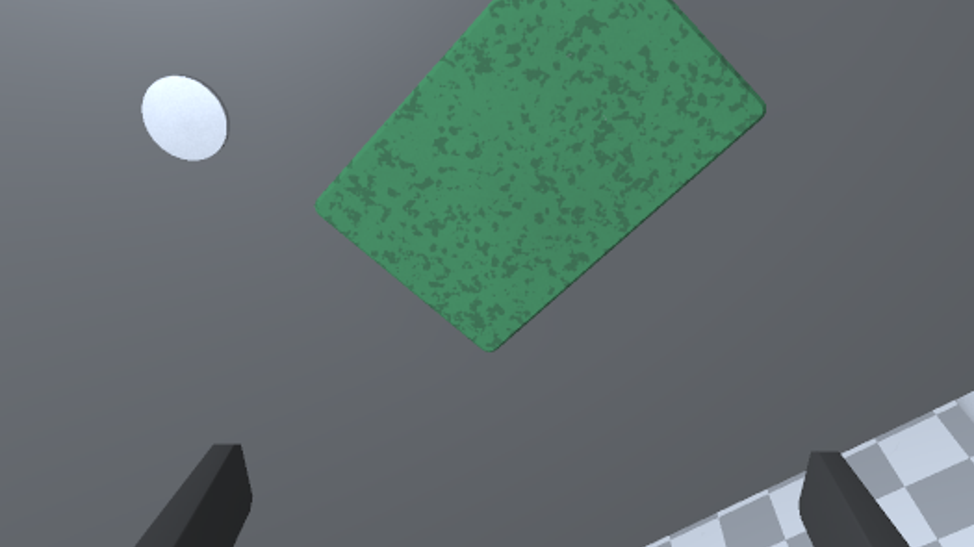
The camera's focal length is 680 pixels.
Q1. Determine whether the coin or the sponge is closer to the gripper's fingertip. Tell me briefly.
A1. Comparing the coin with the sponge, the fingertips are nearer to the sponge.

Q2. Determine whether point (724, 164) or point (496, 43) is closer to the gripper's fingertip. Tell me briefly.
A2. Comparing point (724, 164) with point (496, 43), the fingertips are nearer to point (496, 43).

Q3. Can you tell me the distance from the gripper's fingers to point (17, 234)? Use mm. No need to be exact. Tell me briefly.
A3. Point (17, 234) sits 203 mm from the gripper's fingertips.

